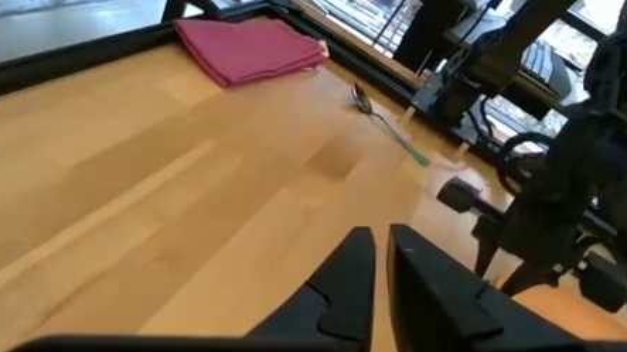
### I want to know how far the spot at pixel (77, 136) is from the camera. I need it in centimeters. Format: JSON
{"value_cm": 41.2}

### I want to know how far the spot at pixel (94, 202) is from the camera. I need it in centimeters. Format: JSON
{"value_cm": 36.8}

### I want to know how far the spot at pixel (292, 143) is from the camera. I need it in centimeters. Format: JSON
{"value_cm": 55.3}

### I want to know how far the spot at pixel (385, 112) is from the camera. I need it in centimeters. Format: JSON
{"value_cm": 73.5}

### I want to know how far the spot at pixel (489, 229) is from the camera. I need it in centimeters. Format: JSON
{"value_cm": 42.8}

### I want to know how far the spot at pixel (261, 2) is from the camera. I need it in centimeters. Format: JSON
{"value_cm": 79.6}

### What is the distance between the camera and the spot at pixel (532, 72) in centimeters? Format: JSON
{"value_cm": 99.9}

